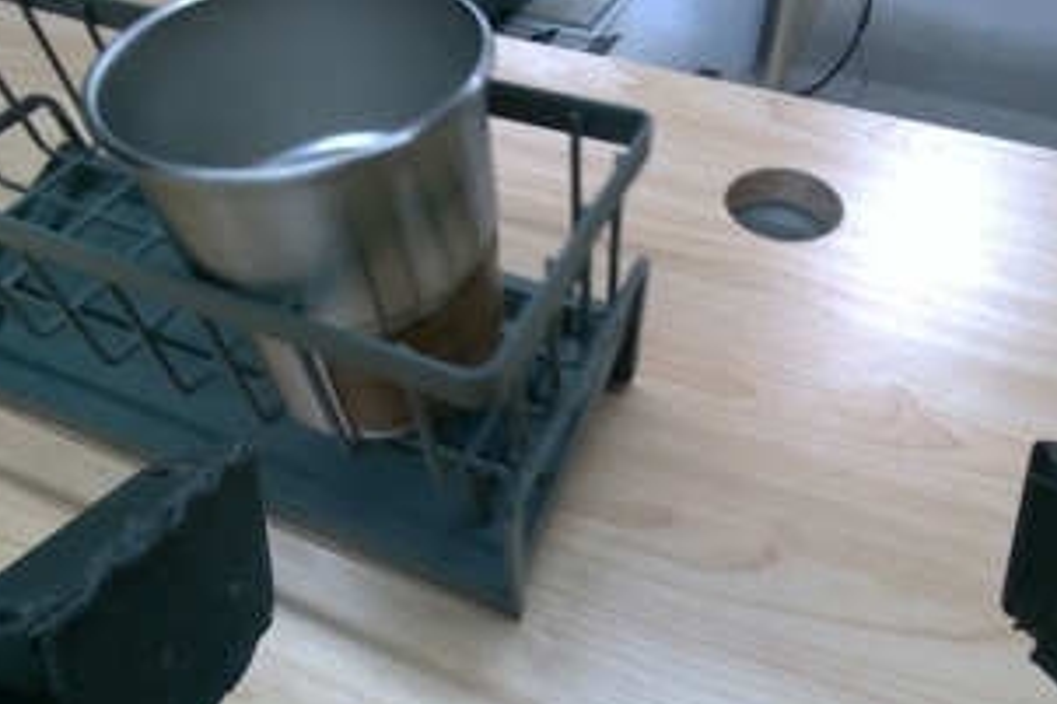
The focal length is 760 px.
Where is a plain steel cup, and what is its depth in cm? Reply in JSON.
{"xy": [288, 110], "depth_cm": 18.9}
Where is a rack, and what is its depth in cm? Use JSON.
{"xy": [173, 380], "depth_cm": 22.7}
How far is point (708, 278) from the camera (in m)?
0.297
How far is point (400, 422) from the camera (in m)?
0.186
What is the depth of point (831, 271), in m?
0.299
